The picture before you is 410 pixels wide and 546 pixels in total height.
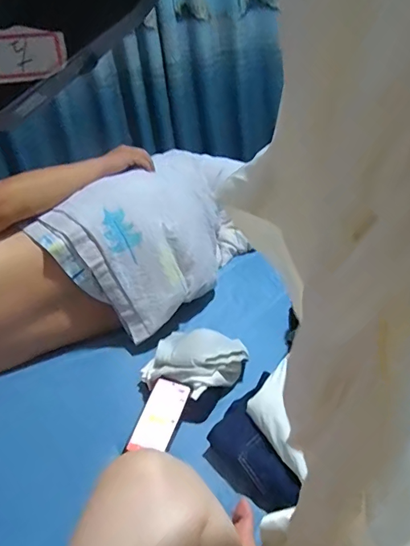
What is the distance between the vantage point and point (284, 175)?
249mm

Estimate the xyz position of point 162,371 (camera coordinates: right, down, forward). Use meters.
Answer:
(-0.084, 0.191, 0.835)

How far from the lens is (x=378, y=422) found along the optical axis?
30.6 centimetres

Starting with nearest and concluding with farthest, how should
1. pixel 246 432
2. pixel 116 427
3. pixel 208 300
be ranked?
pixel 246 432
pixel 116 427
pixel 208 300

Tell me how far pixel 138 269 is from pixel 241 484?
462 mm

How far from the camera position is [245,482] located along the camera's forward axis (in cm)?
68.5

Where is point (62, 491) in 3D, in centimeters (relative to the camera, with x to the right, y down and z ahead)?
(-27.4, 42.0, 82.4)

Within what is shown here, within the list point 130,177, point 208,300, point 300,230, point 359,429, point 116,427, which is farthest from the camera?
point 208,300

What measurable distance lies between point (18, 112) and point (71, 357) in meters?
0.91

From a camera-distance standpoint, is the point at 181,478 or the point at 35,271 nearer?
the point at 181,478

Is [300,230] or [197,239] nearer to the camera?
[300,230]

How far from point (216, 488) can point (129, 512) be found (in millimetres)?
306

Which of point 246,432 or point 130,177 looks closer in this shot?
point 246,432

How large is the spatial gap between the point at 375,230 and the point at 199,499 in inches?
15.46

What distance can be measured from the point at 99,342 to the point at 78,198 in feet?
1.17

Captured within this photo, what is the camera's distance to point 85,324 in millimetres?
1004

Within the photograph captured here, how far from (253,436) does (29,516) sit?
44.8cm

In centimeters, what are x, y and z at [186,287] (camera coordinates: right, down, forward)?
(-4.2, 3.3, 97.4)

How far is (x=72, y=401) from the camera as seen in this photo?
0.91 metres

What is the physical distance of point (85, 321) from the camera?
99.9cm

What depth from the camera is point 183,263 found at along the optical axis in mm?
987

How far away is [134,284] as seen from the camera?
924 mm

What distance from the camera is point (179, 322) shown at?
41.40 inches
